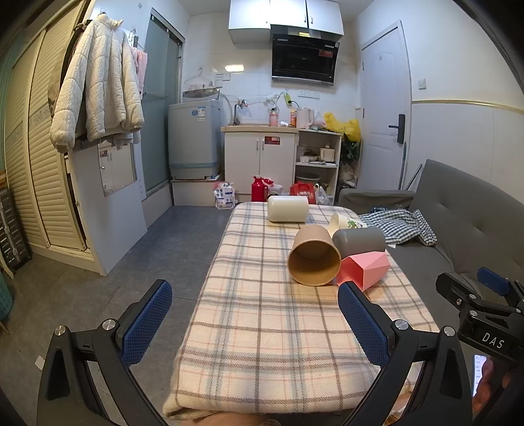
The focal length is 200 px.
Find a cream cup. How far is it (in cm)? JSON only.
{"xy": [288, 208], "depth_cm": 50.5}
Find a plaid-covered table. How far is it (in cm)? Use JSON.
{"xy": [262, 327], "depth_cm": 24.4}
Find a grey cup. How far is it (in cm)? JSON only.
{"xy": [360, 240], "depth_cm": 34.1}
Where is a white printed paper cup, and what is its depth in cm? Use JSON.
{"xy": [344, 222], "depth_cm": 40.7}
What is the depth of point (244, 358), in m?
0.20
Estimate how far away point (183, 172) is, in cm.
189.3
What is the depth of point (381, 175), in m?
1.59
